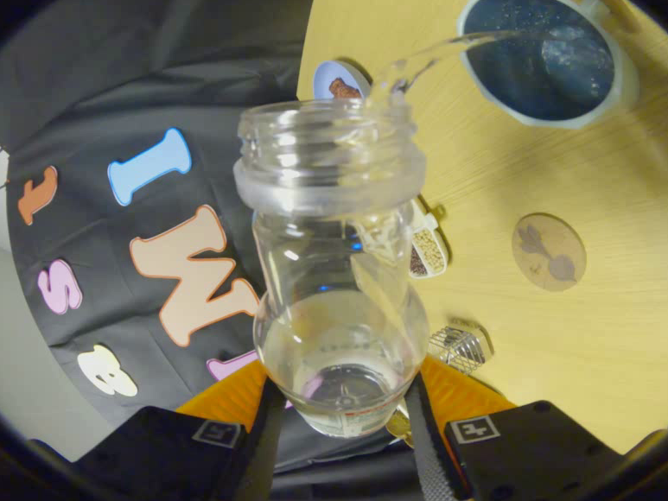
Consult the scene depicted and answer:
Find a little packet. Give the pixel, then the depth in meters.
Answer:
[428, 250], 0.376 meters

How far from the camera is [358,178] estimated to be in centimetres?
6.0

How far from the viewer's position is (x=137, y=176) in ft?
2.130

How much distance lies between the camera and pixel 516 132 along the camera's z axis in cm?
18.4

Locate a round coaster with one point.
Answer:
[547, 251]

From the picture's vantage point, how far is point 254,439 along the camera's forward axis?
70mm

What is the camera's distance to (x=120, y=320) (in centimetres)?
63.4

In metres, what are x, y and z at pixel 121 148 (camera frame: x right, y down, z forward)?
(-0.671, -0.356, 0.641)

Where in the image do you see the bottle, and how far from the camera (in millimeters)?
(334, 268), 75 millimeters

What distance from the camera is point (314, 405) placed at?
0.093m

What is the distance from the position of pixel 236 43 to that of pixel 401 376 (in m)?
1.055

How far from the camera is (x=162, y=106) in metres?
0.647

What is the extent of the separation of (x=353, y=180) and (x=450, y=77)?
0.255m

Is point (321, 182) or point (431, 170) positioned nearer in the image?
point (321, 182)

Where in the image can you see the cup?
[542, 53]

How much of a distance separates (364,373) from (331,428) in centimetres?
5.9

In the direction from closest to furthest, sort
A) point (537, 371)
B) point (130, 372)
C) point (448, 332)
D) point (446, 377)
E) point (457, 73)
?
point (446, 377) → point (457, 73) → point (537, 371) → point (448, 332) → point (130, 372)

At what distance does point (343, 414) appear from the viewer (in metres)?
0.094

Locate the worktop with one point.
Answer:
(654, 207)

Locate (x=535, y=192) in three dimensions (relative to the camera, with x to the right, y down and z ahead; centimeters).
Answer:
(17.4, -5.8, 19.7)

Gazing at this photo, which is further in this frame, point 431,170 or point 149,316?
point 149,316

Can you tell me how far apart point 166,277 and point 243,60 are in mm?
776
